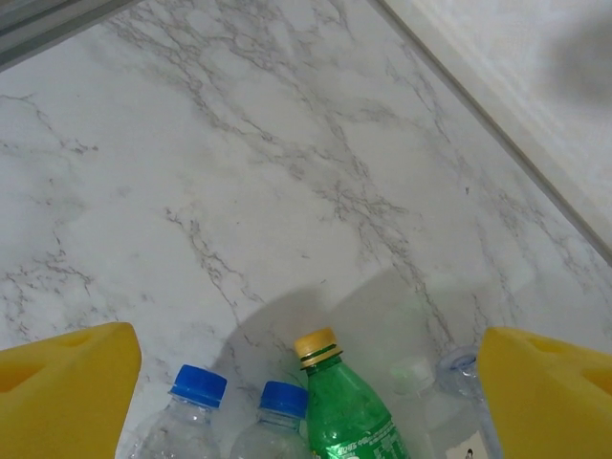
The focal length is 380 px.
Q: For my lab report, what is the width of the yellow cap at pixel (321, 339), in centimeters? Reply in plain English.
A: The estimated width of the yellow cap at pixel (321, 339) is 1.9 cm.
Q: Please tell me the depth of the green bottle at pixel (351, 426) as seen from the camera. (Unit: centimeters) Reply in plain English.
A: In camera coordinates, the green bottle at pixel (351, 426) has a depth of 22.6 cm.
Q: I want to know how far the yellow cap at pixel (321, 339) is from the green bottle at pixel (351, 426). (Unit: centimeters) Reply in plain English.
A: The direct distance between the yellow cap at pixel (321, 339) and the green bottle at pixel (351, 426) works out to 5.5 cm.
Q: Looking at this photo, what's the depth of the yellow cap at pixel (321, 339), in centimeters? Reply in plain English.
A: The estimated depth of the yellow cap at pixel (321, 339) from the camera is 25.4 cm.
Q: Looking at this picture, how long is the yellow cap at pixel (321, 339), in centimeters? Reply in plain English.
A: Measured end to end, the yellow cap at pixel (321, 339) is approximately 2.8 cm.
